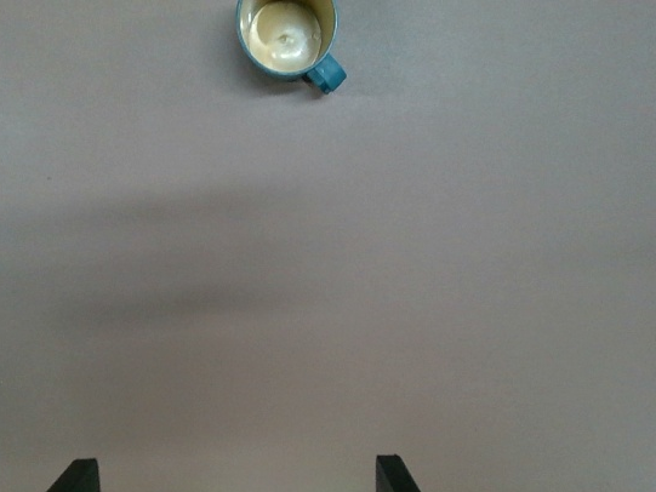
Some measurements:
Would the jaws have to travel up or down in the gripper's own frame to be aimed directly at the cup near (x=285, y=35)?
up
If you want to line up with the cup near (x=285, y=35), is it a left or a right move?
right
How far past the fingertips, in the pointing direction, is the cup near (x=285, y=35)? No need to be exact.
~33 centimeters
